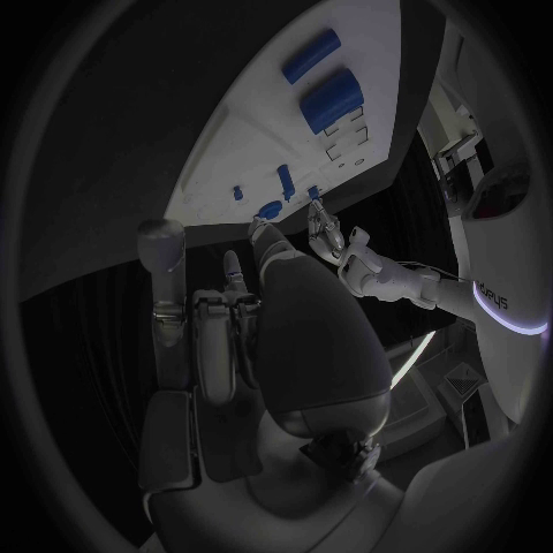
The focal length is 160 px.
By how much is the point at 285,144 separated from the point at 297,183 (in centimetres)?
12.8

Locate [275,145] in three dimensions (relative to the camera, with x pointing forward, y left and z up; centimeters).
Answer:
(16.8, -0.4, 13.0)

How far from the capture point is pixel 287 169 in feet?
0.690

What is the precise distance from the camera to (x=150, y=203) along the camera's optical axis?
18.3 centimetres

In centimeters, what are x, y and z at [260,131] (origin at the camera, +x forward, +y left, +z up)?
(14.1, 1.2, 12.5)

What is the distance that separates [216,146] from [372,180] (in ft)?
1.750

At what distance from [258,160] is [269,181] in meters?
0.058

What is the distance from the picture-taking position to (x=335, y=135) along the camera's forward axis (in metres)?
0.170

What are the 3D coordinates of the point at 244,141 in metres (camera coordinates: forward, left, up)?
(0.143, 0.030, 0.117)

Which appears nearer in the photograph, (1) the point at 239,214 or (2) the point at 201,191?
(2) the point at 201,191

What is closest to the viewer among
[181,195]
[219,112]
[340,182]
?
[219,112]

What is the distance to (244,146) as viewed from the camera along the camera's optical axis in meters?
0.151

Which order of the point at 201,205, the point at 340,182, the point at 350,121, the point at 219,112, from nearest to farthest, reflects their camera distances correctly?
the point at 219,112 → the point at 350,121 → the point at 201,205 → the point at 340,182

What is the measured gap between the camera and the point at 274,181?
246 millimetres

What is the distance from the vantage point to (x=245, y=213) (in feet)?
1.168

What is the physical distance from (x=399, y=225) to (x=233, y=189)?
1.405 m

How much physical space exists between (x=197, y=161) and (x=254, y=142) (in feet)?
0.216

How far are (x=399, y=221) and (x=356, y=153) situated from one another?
1200 mm

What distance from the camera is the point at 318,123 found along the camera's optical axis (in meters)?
0.126

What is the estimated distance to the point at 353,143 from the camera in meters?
0.187

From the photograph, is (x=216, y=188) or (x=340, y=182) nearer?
(x=216, y=188)

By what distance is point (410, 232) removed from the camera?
0.973 m

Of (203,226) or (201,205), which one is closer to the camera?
(201,205)
